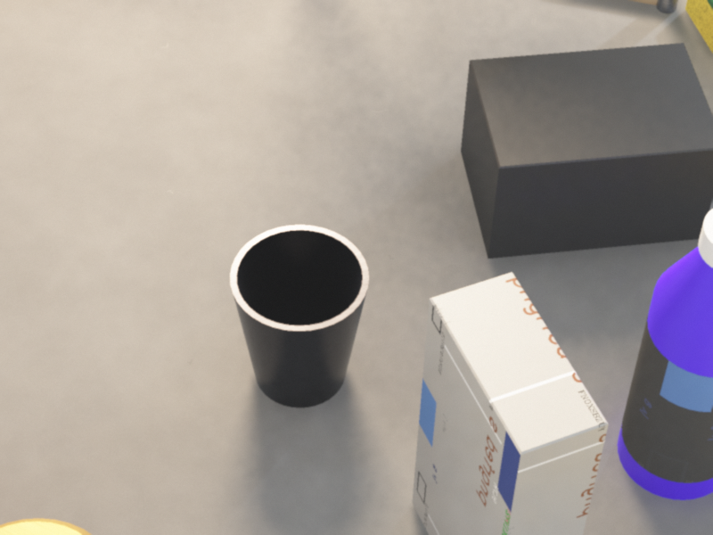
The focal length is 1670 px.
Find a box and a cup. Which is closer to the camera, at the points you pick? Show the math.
Box: at (502, 420), depth ≈ 65.2 cm
Cup: at (299, 295), depth ≈ 85.3 cm
Comparison: 65.2 < 85.3
Answer: box
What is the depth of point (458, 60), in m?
1.02
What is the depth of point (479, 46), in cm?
102.7
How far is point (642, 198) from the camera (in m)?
0.89
